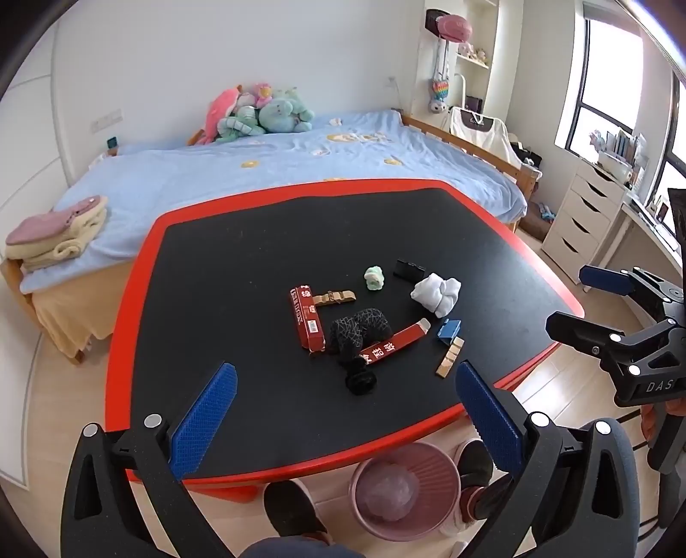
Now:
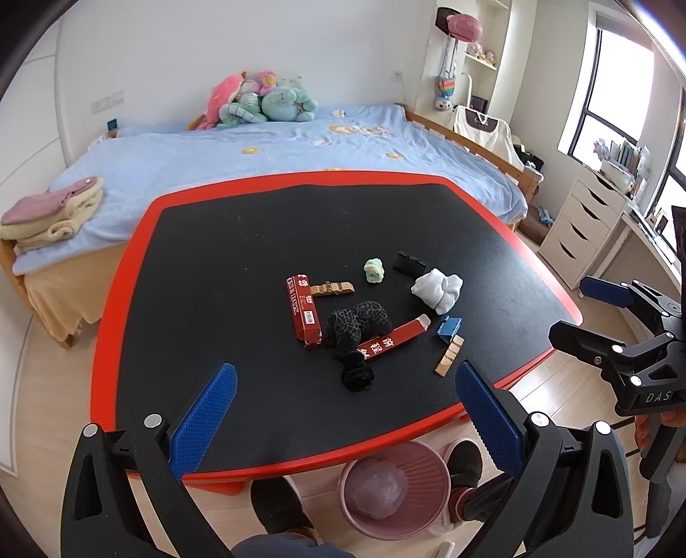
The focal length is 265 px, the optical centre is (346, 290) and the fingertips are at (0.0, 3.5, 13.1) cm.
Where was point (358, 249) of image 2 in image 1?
[358, 257]
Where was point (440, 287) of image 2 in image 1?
[439, 291]
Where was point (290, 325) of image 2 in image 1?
[295, 334]
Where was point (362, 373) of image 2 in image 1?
[365, 377]
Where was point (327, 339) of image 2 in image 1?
[330, 346]
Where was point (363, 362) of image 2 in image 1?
[366, 367]
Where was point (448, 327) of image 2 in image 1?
[448, 330]
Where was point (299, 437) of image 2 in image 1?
[305, 442]
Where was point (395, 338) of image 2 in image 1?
[396, 342]
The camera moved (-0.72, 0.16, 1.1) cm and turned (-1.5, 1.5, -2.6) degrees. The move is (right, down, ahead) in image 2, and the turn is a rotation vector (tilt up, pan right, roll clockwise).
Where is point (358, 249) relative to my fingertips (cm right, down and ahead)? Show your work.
Match in image 1: (358, 257)
Lens distortion: small
With the camera's turn undone = (358, 257) rotated by (1.5, -1.5, 2.6) degrees = (353, 250)
Parallax in x = 353 - 358 = -5 px, too small to triangulate
Depth by eye ≈ 36.9 cm
Right of the camera ≈ 1.7 cm
Down from the camera ≈ -5.9 cm
Offset = (right, down, depth) - fingertips = (1.7, -5.9, 36.9) - (0.0, 3.5, 13.1) = (1.7, -9.4, 23.8) cm
Between the fingers? no
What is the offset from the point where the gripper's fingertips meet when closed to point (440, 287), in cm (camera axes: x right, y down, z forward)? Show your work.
Match in image 1: (439, 291)
Lens distortion: small
With the camera's turn undone = (439, 291) rotated by (1.5, -1.5, 2.6) degrees = (431, 288)
Parallax in x = 431 - 440 = -9 px, too small to triangulate
Depth by eye ≈ 28.8 cm
Right of the camera ≈ 10.8 cm
Down from the camera ≈ -0.4 cm
Offset = (right, down, depth) - fingertips = (10.8, -0.4, 28.8) - (0.0, 3.5, 13.1) = (10.8, -3.9, 15.7) cm
Between the fingers? no
